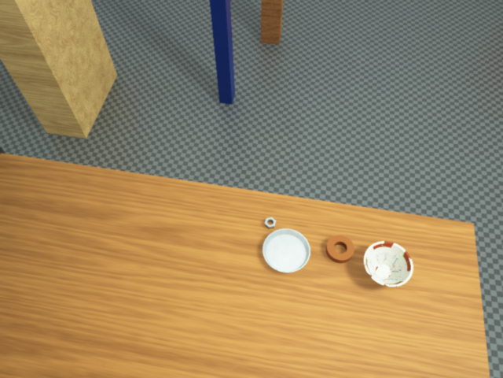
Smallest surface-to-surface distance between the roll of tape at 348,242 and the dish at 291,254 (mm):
41
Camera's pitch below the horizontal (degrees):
58
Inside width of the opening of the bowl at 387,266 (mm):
103
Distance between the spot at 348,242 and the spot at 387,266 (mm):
106
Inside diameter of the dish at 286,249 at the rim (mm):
111
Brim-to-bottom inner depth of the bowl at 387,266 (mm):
48
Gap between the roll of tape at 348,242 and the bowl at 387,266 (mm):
37
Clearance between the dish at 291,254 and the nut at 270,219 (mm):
16
